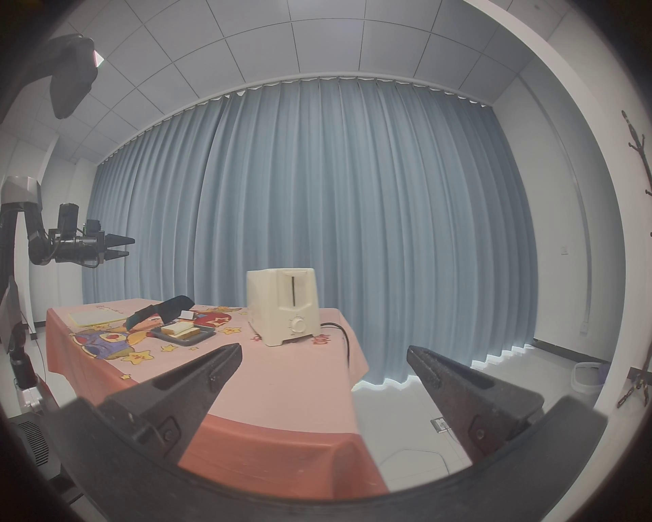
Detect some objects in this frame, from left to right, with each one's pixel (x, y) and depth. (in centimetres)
bread slice: [174, 329]; 31.5 cm
dark rectangular tray: [206, 332]; 35.5 cm
blue curtain: [407, 205]; 121.1 cm

